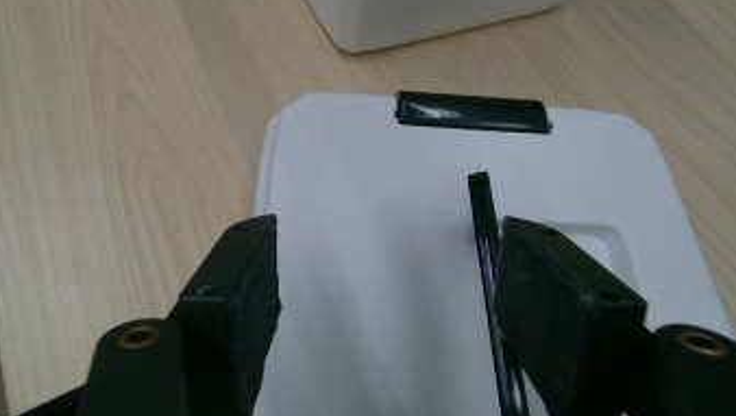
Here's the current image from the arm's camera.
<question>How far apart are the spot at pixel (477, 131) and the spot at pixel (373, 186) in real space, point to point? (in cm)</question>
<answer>5.5</answer>
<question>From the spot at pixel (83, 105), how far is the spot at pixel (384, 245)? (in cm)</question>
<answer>16.0</answer>
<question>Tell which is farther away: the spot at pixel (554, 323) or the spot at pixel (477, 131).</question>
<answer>spot at pixel (477, 131)</answer>
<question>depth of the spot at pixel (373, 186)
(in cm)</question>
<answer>19.0</answer>
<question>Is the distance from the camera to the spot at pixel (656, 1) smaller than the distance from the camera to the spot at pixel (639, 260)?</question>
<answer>No</answer>
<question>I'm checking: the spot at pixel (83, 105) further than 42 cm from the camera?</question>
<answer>No</answer>
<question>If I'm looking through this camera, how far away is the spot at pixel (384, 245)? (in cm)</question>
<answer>18.0</answer>
